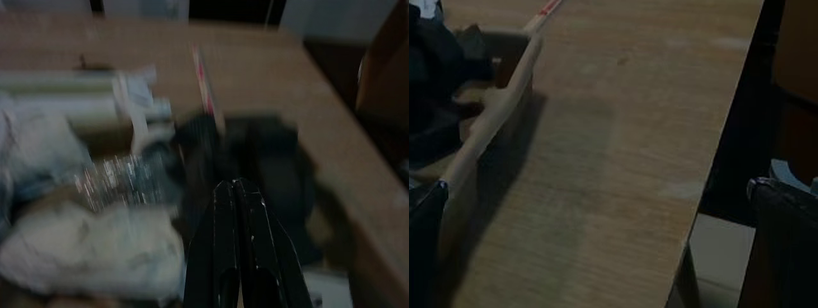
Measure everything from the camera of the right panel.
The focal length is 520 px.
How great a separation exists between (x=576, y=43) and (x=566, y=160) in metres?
0.166

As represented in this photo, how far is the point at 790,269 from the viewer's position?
3.73 inches

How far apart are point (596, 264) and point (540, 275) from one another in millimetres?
28

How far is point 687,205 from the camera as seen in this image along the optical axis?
29.3cm

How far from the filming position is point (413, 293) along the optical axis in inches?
3.34

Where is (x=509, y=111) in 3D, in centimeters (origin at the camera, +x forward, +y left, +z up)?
(29.3, 6.0, 2.4)

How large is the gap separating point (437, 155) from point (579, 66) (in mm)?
165

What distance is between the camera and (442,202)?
0.103 meters

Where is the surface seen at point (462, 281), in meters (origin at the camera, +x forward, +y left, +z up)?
(0.248, 0.074, -0.062)

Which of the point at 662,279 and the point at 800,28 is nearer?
the point at 662,279

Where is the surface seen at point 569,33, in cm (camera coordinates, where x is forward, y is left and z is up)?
(47.4, 4.2, 11.1)

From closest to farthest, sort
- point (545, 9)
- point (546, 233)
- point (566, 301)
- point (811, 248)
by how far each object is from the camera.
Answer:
point (811, 248) → point (566, 301) → point (546, 233) → point (545, 9)

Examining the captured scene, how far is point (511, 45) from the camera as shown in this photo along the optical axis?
1.178 feet

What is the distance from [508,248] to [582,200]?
2.03 inches

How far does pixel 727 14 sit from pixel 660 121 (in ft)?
0.646

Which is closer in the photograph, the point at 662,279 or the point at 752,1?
the point at 662,279

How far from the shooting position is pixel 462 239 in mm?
270

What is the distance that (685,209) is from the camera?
0.290 m

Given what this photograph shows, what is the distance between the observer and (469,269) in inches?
10.03

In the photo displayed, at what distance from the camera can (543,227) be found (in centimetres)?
27.8

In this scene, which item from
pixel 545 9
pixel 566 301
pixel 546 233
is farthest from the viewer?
pixel 545 9

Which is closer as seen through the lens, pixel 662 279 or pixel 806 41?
pixel 662 279

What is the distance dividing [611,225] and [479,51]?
0.437 ft
